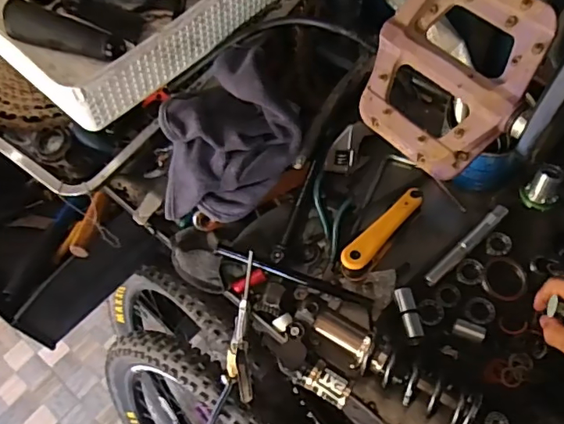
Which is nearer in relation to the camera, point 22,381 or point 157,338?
point 157,338

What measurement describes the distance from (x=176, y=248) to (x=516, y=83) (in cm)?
41.9

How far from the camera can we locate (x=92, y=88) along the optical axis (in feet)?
1.757

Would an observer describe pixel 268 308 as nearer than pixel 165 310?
Yes

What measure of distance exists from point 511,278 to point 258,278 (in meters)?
0.284

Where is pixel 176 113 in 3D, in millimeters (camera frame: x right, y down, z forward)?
(-109, -103, 566)

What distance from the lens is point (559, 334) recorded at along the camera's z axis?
1.536ft

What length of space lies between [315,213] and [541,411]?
1.040 feet

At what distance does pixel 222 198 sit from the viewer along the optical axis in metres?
0.578

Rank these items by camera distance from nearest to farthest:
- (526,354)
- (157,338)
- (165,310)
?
(526,354), (157,338), (165,310)

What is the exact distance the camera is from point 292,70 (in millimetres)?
637

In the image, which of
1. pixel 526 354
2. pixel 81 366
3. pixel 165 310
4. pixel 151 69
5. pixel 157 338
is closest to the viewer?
pixel 526 354

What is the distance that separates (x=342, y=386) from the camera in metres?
0.488

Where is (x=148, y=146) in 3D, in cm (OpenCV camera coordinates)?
(-16.2, -7.9, 65.7)

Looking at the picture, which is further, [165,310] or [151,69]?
[165,310]

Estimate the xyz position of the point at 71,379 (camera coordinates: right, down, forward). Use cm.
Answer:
(-56.2, 44.9, 143.3)

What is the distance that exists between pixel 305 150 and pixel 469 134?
304mm

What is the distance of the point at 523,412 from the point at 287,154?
0.366 meters

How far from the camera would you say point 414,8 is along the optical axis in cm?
31.5

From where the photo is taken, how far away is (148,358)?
33.27 inches

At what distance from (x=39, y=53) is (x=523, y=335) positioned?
62.4 centimetres

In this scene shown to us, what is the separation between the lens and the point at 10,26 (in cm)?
62.4

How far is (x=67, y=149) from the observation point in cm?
64.1
